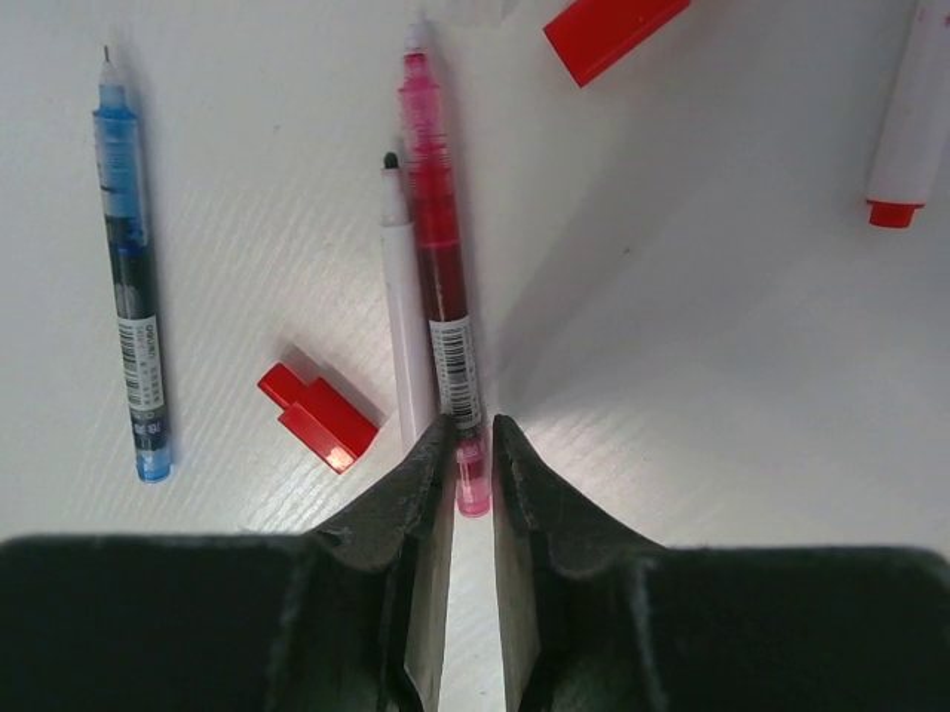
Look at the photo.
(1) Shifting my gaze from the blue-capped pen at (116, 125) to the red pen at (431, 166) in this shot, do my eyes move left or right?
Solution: right
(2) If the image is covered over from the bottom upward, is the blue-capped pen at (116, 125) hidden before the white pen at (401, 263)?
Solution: no
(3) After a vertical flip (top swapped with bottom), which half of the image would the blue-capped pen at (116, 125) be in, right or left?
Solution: left
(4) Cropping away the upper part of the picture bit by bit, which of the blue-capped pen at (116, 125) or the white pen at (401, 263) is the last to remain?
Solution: the white pen
